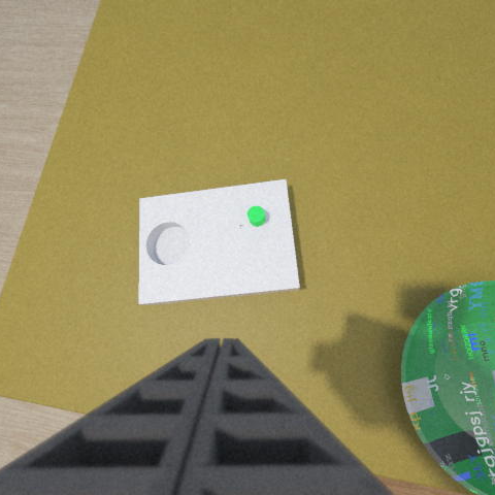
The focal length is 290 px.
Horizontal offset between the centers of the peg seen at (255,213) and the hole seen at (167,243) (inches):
4
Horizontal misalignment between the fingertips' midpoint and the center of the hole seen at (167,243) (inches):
6
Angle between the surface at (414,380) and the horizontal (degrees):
32
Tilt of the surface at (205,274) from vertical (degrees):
90
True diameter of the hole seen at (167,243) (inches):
2
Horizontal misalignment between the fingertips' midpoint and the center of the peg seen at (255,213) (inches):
5
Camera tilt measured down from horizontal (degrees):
74
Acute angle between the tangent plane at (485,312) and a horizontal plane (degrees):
29
